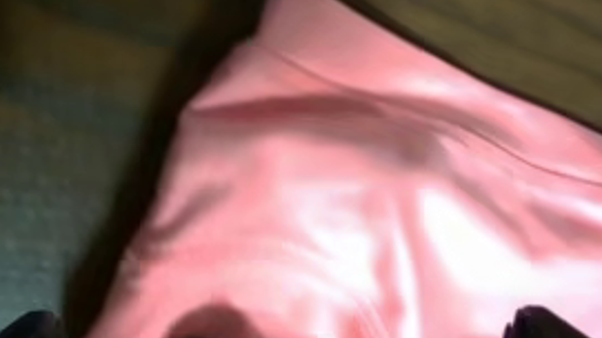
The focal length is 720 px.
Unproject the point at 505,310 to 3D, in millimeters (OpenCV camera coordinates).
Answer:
(52, 35, 188)

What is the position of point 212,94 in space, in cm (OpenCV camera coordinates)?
(-1.8, -1.5, 14.6)

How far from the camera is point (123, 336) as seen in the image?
0.484 feet

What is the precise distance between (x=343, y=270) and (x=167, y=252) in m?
0.041

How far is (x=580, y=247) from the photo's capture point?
19.4 cm

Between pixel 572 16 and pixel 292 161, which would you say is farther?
pixel 572 16

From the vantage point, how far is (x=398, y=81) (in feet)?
0.547

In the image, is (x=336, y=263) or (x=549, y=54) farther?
(x=549, y=54)

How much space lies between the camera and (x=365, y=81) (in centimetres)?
16.2

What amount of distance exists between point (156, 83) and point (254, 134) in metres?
0.023

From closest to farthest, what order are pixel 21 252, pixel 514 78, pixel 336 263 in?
pixel 21 252 < pixel 336 263 < pixel 514 78

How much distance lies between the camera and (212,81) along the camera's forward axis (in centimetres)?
14.8

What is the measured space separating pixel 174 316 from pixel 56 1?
0.068 meters

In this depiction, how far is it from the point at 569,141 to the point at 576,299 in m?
0.042

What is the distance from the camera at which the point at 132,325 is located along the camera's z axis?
0.148m

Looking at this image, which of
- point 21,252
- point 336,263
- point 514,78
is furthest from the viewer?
point 514,78

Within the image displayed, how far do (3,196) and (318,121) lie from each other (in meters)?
0.064

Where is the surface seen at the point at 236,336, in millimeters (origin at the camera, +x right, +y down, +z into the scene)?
(-14, 36, 161)

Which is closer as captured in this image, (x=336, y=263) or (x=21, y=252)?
(x=21, y=252)

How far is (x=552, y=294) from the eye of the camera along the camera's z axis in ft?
0.637

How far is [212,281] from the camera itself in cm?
15.3

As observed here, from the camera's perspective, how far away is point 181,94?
0.488 feet

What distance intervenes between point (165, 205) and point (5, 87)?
1.49 inches
